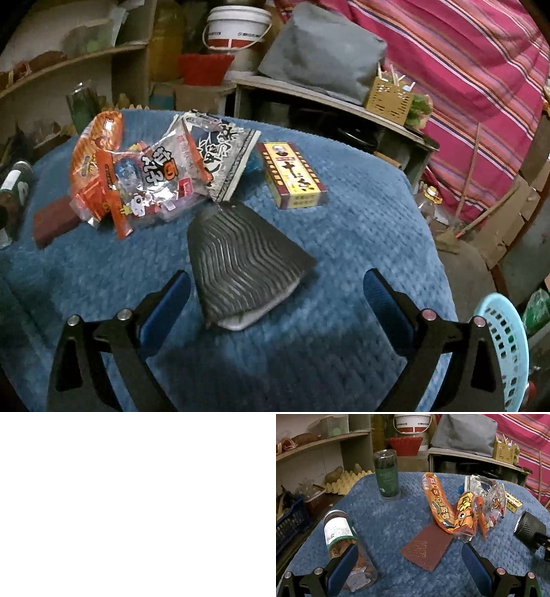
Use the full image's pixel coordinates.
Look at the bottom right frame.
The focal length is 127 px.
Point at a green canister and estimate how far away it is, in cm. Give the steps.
Location: (387, 475)
Edge pixels: (375, 475), (398, 473)
Apparent size = √((398 - 375)² + (475 - 473)²) = 23 px
Real size ≈ 5.5 cm
Depth = focal length × real size / apparent size = 127 × 5.5 / 23 = 30.4 cm
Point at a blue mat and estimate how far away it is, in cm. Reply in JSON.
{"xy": [409, 583], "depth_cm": 15.3}
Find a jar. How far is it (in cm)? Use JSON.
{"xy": [339, 531], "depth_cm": 16.9}
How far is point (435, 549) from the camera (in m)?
0.188
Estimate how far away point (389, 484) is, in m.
0.304
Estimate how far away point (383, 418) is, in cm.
83.3
